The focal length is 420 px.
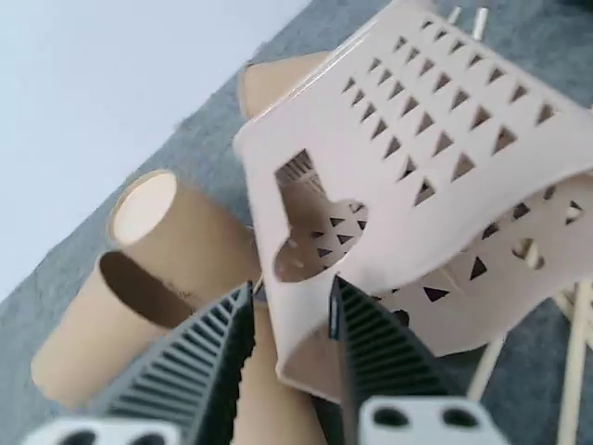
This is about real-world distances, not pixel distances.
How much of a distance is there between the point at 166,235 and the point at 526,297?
20.2cm

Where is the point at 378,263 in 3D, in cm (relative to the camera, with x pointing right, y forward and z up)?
(3.4, 16.6, -1.7)

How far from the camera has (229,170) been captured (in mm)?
417

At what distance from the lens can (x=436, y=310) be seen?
224 mm

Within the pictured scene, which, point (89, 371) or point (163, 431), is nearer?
point (163, 431)

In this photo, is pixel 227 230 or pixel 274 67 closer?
pixel 227 230

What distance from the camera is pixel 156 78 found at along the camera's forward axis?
48.1 centimetres

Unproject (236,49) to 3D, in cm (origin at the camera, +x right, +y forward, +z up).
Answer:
(-6.8, 50.9, 20.8)

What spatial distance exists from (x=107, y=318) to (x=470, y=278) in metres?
0.238

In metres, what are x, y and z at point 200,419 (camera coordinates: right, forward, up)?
(-0.017, 0.077, -0.036)

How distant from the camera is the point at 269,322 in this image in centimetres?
25.4

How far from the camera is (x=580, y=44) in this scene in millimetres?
289

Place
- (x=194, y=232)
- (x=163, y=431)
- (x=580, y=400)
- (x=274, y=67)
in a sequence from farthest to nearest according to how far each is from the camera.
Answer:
1. (x=274, y=67)
2. (x=194, y=232)
3. (x=580, y=400)
4. (x=163, y=431)

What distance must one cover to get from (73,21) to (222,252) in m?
0.296

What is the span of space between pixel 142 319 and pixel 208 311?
0.201 metres

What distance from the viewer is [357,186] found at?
0.660 ft

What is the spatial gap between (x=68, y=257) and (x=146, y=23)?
0.895ft

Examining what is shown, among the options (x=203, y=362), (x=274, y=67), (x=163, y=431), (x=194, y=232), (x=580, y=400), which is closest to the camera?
(x=163, y=431)

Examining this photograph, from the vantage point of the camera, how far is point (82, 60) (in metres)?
0.432

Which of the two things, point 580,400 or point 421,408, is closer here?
point 421,408

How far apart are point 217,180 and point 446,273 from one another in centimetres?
25.5

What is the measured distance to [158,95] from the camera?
49.2 centimetres

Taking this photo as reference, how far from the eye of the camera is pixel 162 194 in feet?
0.868
